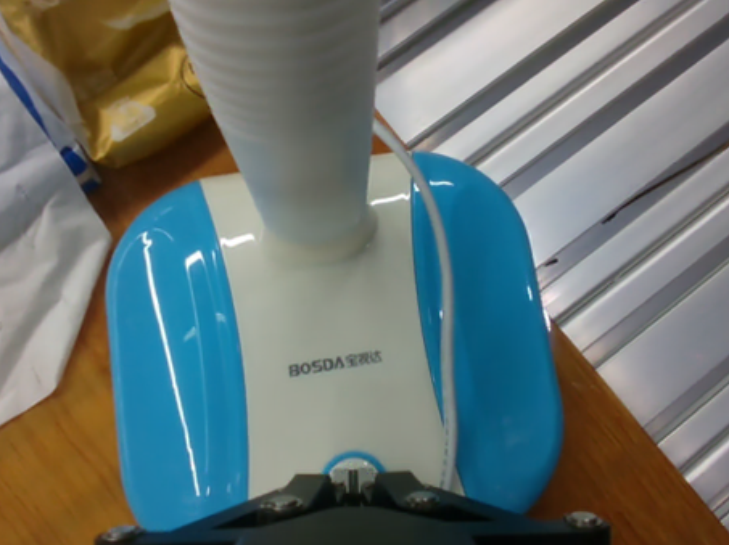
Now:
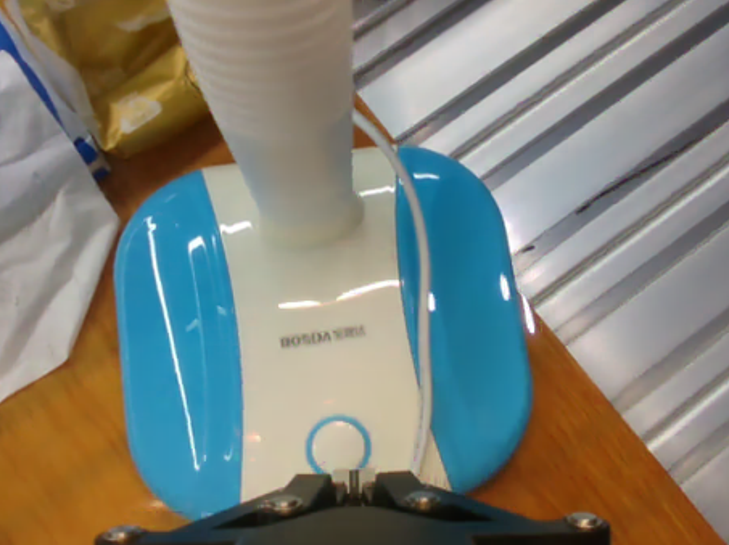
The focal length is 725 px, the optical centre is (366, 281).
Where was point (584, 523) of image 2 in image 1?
on the gripper
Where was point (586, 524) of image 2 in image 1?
on the gripper
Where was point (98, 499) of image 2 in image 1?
out of view
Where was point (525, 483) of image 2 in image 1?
out of view
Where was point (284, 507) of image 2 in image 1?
on the gripper
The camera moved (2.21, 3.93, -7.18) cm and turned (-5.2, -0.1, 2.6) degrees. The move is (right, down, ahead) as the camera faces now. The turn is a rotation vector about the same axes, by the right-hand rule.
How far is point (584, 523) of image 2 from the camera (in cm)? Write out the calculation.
In image 1: it moves with the camera, so can't triangulate
Estimated depth ≈ 12.0 cm
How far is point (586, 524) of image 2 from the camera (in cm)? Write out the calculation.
In image 1: it moves with the camera, so can't triangulate
Estimated depth ≈ 11.9 cm
